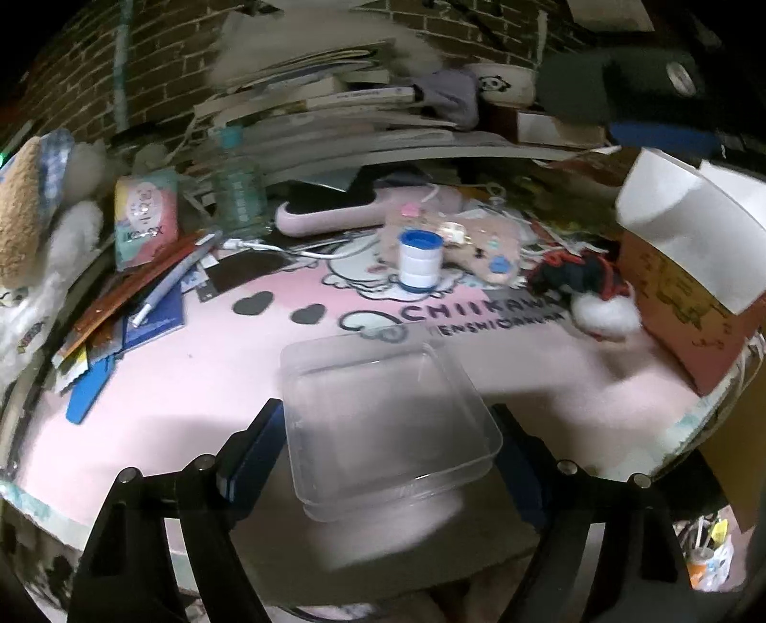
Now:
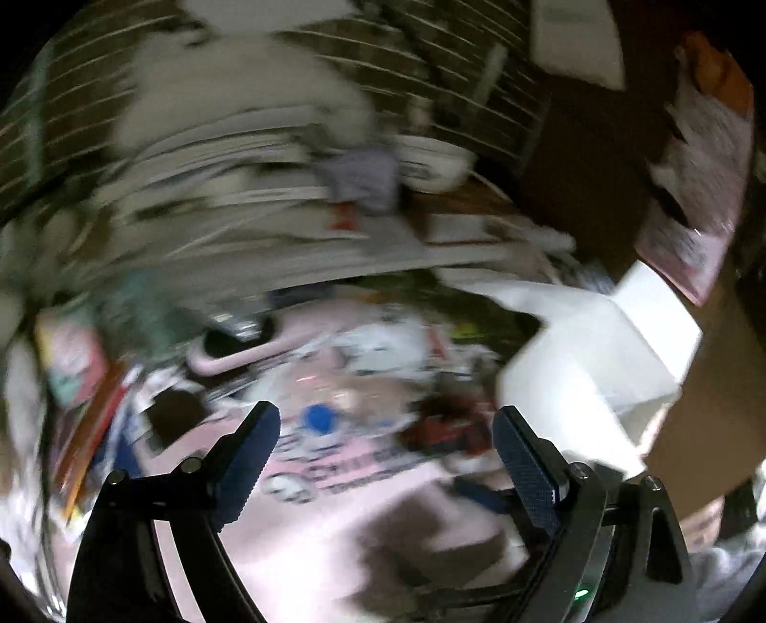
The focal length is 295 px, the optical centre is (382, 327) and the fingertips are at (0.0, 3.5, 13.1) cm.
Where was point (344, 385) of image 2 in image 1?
[448, 221]
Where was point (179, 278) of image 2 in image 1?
[271, 156]
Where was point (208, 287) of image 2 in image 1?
[302, 161]
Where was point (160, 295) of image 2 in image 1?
[249, 166]
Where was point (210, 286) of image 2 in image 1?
[303, 160]
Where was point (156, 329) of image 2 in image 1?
[240, 196]
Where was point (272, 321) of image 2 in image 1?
[367, 192]
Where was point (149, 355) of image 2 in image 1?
[230, 224]
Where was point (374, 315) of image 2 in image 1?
[474, 203]
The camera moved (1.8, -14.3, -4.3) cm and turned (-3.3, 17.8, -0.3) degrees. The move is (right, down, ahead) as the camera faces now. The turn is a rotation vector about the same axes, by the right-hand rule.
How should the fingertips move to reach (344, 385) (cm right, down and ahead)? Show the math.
In image 1: (448, 221)
Lens distortion: small
Corrected for the turn = (448, 221) rotated by (3.3, -17.8, 0.3) degrees = (356, 204)
Disparity in y = 204 − 385 = -181 px
Pixels from centre = 204 − 327 = -123 px
Depth = (focal length × move down − pixels from centre × move ahead) / disparity = (295 × (-14.3) − (-123) × (-4.3)) / (-181) = (-4218.5 − 528.9) / (-181) = -4747.4 / (-181) = 26.2 cm
Right of the camera = (x − centre x) × depth / focal length = (344 − 382) × 26.2 / 295 = -3.4 cm
Down from the camera = (y − centre y) × depth / focal length = (385 − 327) × 26.2 / 295 = 5.2 cm
Offset = (right, down, depth) − fingertips = (-3.4, 5.2, 26.2) − (0.0, 3.5, 13.1) = (-3.4, 1.7, 13.1) cm
Would the fingertips close on that exact spot? no
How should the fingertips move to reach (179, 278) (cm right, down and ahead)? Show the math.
In image 1: (271, 156)
Lens distortion: too large to triangulate
Depth by eye ≈ 23.8 cm
Right of the camera ≈ -20.1 cm
Down from the camera ≈ -4.8 cm
Offset = (right, down, depth) − fingertips = (-20.1, -4.8, 23.8) − (0.0, 3.5, 13.1) = (-20.1, -8.3, 10.7) cm
Would the fingertips close on that exact spot? no
